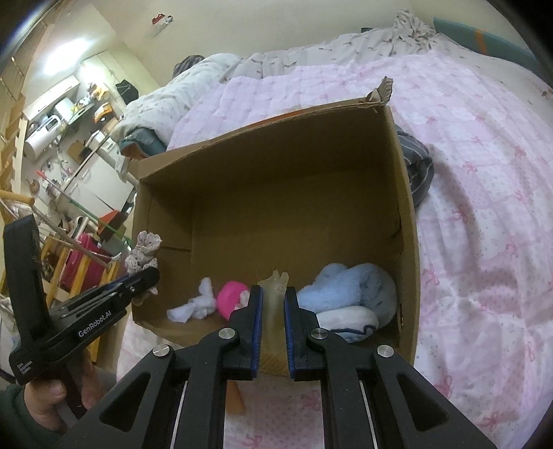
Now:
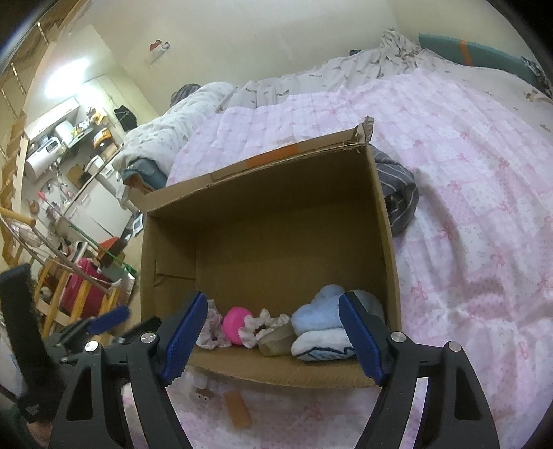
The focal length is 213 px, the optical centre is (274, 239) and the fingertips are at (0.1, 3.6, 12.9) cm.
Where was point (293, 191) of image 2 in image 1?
[300, 155]
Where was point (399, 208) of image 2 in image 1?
[413, 182]
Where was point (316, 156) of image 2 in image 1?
[327, 113]
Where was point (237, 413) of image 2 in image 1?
[230, 398]
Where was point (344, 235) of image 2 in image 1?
[353, 206]
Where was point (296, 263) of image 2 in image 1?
[299, 236]
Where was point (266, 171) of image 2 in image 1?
[271, 129]
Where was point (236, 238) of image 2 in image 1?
[235, 206]
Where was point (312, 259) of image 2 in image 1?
[316, 233]
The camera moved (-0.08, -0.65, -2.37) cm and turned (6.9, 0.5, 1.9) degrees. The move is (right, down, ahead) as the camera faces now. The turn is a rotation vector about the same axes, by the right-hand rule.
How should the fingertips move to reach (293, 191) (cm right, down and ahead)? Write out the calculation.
Match in image 1: (300, 155)
Lens distortion: small
Corrected for the turn = (300, 155) rotated by (-6.9, -0.5, -1.9) degrees = (295, 183)
Shift in y = 183 - 191 = -8 px, too small to triangulate
Depth by eye ≈ 22.6 cm
Right of the camera = (x - centre x) · depth / focal length = (293 - 274) · 22.6 / 213 = 2.0 cm
Down from the camera = (y - centre y) · depth / focal length = (191 - 239) · 22.6 / 213 = -5.1 cm
Offset = (right, down, depth) - fingertips = (2.0, -5.1, 22.6) - (0.1, 3.6, 12.9) = (1.9, -8.7, 9.7) cm
Between the fingers? no
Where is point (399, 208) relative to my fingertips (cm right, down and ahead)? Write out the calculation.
Match in image 1: (413, 182)
Lens distortion: too large to triangulate
Depth by eye ≈ 23.6 cm
Right of the camera ≈ 15.9 cm
Down from the camera ≈ -4.0 cm
Offset = (right, down, depth) - fingertips = (15.9, -4.0, 23.6) - (0.1, 3.6, 12.9) = (15.8, -7.6, 10.7) cm
Between the fingers? no
